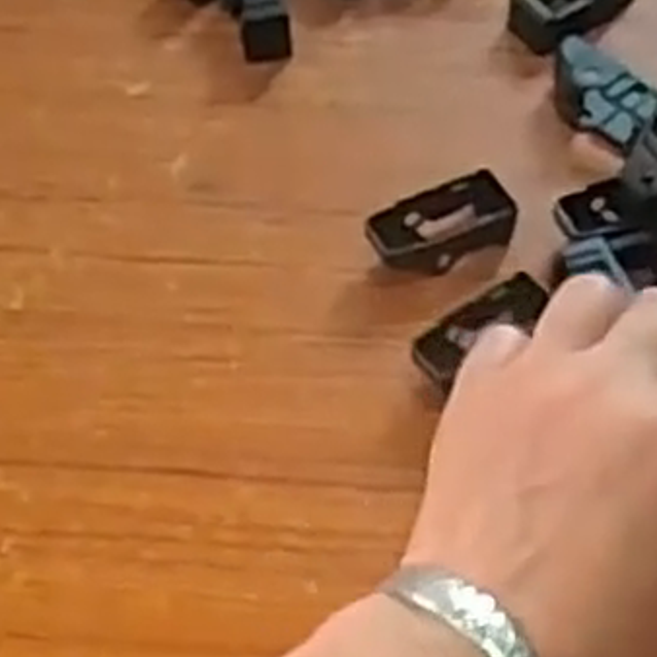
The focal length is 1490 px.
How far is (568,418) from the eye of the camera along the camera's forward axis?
376 millimetres

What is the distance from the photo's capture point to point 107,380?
1.573ft

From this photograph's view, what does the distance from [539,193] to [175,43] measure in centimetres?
15.4

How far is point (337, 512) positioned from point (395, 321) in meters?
0.08

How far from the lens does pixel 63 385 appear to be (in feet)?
1.57

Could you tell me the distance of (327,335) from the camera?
490mm

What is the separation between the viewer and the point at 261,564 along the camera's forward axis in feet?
1.45

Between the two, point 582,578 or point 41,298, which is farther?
point 41,298

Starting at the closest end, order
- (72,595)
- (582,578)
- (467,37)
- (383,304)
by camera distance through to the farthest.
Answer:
(582,578)
(72,595)
(383,304)
(467,37)

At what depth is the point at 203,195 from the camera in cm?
52.7

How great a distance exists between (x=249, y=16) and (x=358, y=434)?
0.567 feet

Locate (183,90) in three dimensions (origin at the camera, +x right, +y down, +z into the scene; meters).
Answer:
(-0.053, -0.087, 0.555)

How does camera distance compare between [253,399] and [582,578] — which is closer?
[582,578]

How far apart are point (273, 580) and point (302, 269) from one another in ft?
0.38

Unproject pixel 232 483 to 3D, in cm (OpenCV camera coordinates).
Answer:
(-3.0, 4.8, 45.8)

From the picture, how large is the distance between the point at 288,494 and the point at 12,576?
8.5 cm

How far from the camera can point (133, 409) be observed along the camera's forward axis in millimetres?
472

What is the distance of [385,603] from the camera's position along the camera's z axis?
1.226 ft

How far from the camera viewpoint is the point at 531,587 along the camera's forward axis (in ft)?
1.19

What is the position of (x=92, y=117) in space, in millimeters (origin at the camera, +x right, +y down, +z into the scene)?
(-85, -76, 550)

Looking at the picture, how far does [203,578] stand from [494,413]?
10.6 cm

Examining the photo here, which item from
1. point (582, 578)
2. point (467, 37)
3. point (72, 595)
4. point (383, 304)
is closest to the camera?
point (582, 578)

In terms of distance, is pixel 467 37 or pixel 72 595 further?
pixel 467 37
